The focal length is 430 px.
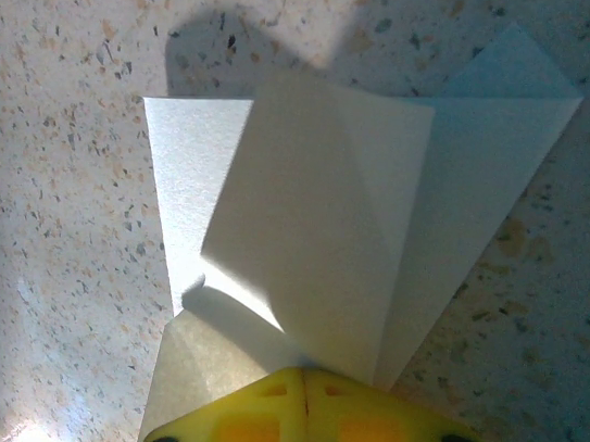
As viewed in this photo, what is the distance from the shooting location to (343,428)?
0.227 feet

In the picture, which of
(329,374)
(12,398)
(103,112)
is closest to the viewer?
(329,374)

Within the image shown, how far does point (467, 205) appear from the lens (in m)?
0.063

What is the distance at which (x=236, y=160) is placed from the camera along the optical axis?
0.084m

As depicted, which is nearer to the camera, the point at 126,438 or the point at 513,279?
the point at 513,279

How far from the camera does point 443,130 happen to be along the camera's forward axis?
6.2 centimetres

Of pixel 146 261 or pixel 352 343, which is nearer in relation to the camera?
pixel 352 343

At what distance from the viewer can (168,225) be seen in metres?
0.102

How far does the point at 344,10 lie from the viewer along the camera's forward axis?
0.218ft

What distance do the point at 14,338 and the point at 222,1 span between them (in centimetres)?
17.5

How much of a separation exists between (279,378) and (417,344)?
0.093 ft

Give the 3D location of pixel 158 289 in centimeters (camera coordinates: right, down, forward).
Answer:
(-3.6, 1.8, 11.3)

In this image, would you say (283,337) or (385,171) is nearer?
(385,171)

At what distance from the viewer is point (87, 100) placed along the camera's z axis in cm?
10.9

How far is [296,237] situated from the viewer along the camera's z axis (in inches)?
3.16

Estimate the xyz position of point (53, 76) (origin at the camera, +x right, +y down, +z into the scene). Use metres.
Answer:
(-0.064, -0.038, 0.114)

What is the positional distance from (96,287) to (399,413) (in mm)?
101

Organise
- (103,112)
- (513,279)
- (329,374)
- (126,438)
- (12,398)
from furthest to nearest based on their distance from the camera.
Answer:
(12,398) → (126,438) → (103,112) → (329,374) → (513,279)

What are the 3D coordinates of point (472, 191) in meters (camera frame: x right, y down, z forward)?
(0.026, -0.004, 0.062)

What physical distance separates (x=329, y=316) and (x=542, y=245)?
0.039 metres

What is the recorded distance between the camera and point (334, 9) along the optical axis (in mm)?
67

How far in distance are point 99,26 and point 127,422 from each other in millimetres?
125

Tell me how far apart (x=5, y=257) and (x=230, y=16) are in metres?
0.140
